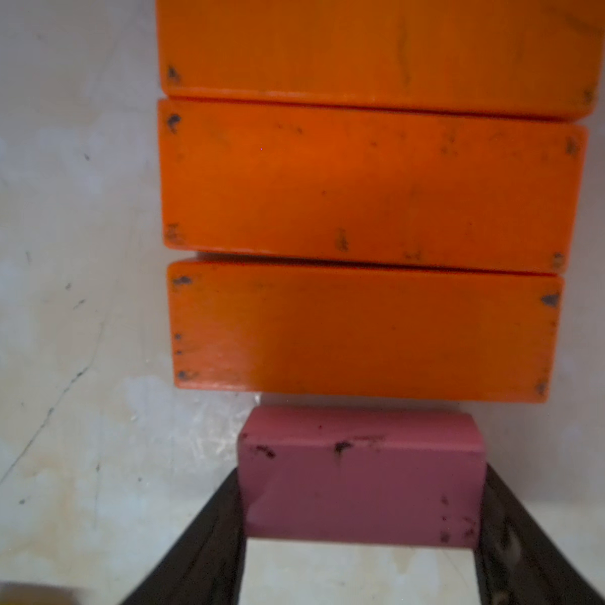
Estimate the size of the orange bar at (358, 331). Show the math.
Physical size ≈ 8.9 cm
Opposite edges: (170, 323), (554, 340)
Apparent size = sqrt((554 - 170)^2 + (340 - 323)^2) = 384 px
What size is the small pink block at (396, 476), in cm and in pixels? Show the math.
Physical size ≈ 6.0 cm
Opposite edges: (238, 470), (483, 480)
Apparent size = sqrt((483 - 238)^2 + (480 - 470)^2) = 245 px
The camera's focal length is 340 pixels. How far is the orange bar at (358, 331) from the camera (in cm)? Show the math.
Distance = focal length * physical size / apparent size = 340 * 8.9 / 384 = 7.9 cm
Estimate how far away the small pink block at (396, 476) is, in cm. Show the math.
Distance = focal length * physical size / apparent size = 340 * 6.0 / 245 = 8.3 cm
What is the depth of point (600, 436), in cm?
9.9
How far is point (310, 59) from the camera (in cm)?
7.0
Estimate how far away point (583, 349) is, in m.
0.10
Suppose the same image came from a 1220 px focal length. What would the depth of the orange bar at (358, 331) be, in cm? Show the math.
Distance = focal length * physical size / apparent size = 1220 * 8.9 / 384 = 28.3 cm
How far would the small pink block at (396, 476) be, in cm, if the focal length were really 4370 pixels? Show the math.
Distance = focal length * physical size / apparent size = 4370 * 6.0 / 245 = 107.0 cm
